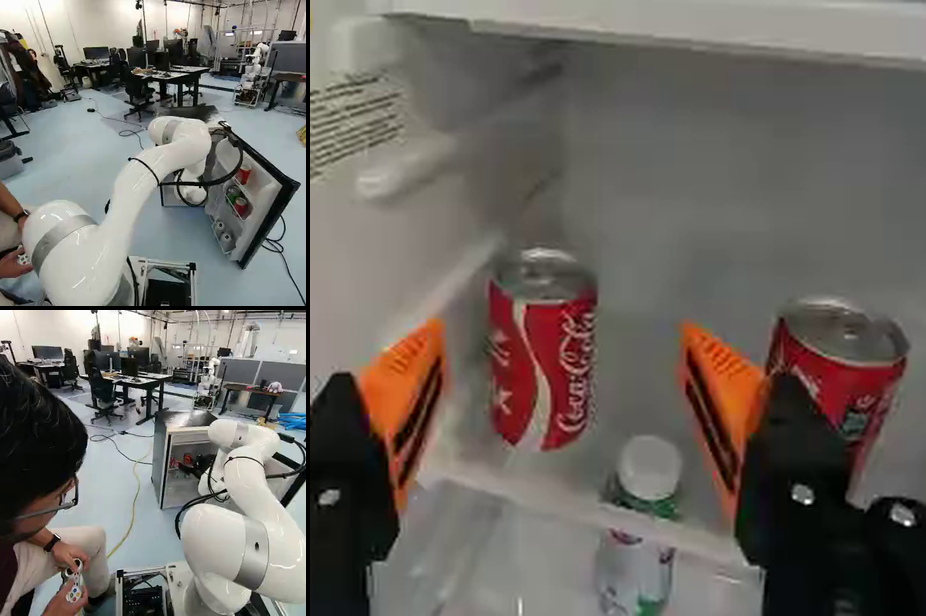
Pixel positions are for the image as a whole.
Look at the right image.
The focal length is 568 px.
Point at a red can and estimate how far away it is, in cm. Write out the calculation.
Position in the image: (542, 355)
Edges: (542, 248), (542, 450)
Size in the image = 450 - 248 = 202 px
Actual size ≈ 11.2 cm
Depth = focal length * actual size / size in the image = 568 * 11.2 / 202 = 31.5 cm
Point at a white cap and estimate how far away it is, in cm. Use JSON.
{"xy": [650, 469], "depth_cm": 35.5}
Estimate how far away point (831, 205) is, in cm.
46.0
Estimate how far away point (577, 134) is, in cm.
48.9
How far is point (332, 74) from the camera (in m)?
0.206
